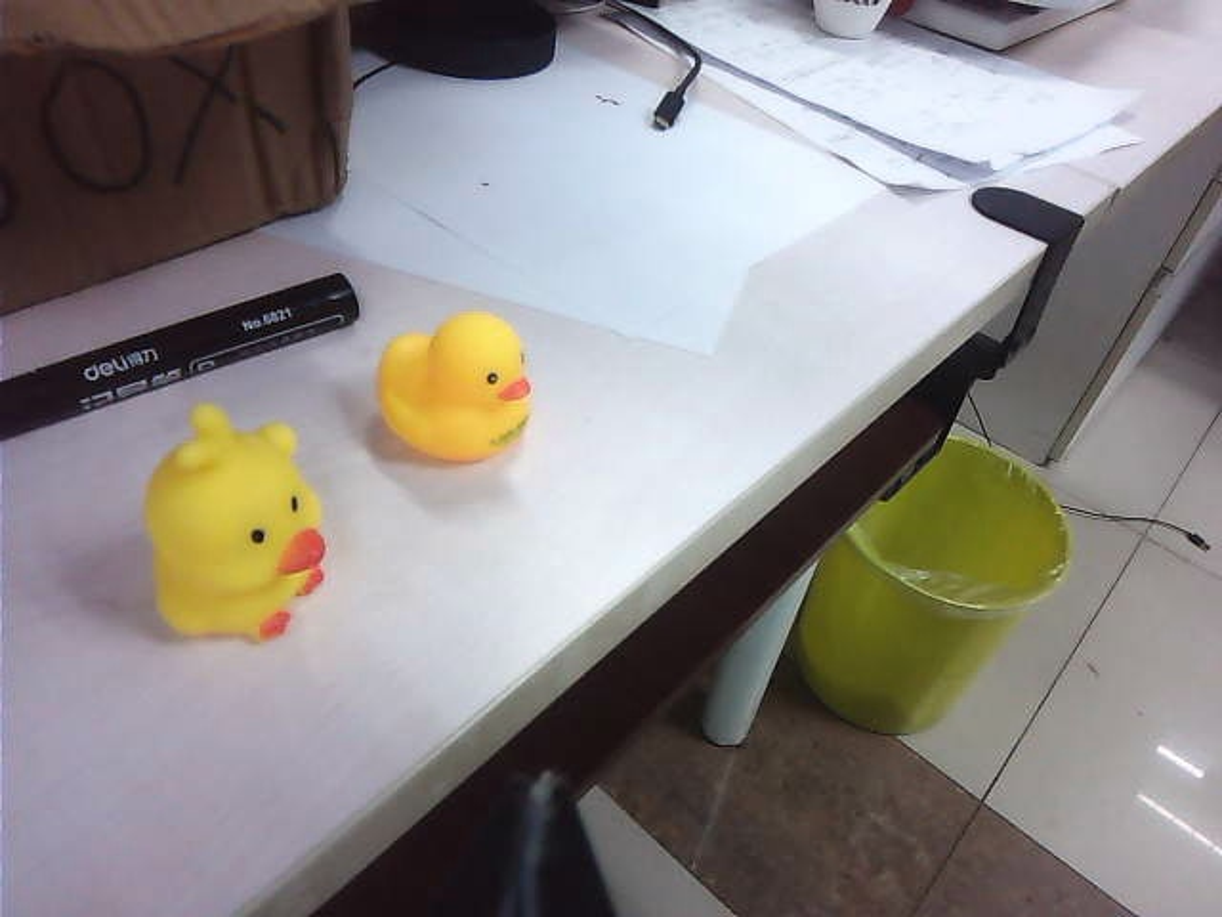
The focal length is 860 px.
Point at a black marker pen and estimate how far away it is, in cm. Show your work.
Pixel: (172, 354)
Opposite edges: (165, 327), (182, 378)
Apparent size = sqrt((182 - 165)^2 + (378 - 327)^2) = 54 px
Real size: about 1.7 cm
Depth = focal length * real size / apparent size = 860 * 1.7 / 54 = 27.1 cm
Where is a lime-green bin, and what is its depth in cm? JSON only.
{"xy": [938, 600], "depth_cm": 81.6}
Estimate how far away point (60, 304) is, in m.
0.309
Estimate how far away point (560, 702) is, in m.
0.243
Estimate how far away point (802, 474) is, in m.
0.306
